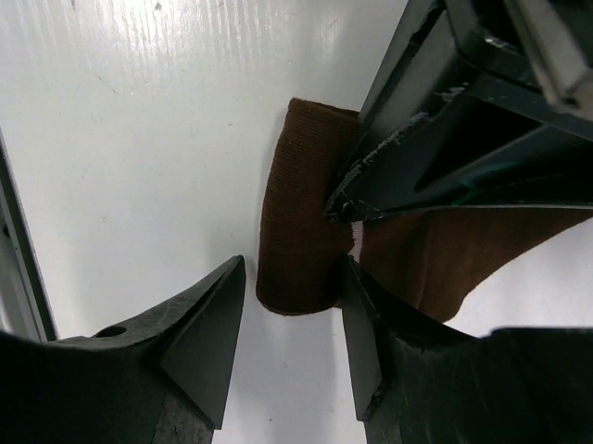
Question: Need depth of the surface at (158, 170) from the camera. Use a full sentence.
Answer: Measured from the camera, the surface at (158, 170) is 14.1 cm away.

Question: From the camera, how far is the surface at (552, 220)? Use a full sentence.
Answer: The z-distance from the camera to the surface at (552, 220) is 16.6 cm.

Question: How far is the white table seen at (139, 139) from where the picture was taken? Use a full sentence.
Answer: Seen from the camera, the white table seen at (139, 139) lies at a depth of 13.7 cm.

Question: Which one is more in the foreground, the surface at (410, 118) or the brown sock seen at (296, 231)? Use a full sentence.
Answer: Between the brown sock seen at (296, 231) and the surface at (410, 118), the nearer to the camera turns out to be the surface at (410, 118).

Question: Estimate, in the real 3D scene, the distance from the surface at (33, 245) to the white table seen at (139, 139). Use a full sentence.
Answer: Measured point to point, the surface at (33, 245) and the white table seen at (139, 139) are 6.1 cm apart.

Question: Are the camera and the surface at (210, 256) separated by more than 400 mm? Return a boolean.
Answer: False

